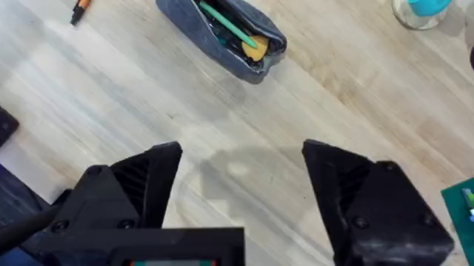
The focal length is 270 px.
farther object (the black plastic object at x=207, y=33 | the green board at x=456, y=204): green board
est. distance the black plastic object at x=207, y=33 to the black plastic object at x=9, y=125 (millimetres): 349
